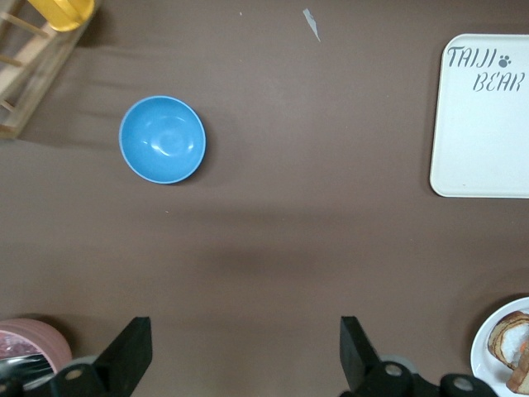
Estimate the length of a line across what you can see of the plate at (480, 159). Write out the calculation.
Actual size ≈ 27.0 cm
Edge pixels: (479, 197), (481, 34)
Apparent size = √((481 − 479)² + (197 − 34)²) = 163 px
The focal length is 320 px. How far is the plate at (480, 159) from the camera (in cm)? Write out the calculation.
Distance = focal length × actual size ÷ apparent size = 320 × 27.0 ÷ 163 = 53.0 cm
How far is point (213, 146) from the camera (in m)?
0.55
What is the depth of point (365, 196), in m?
0.57
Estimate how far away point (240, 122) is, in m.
0.55
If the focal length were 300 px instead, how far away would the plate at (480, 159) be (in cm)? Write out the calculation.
Distance = focal length × actual size ÷ apparent size = 300 × 27.0 ÷ 163 = 49.7 cm
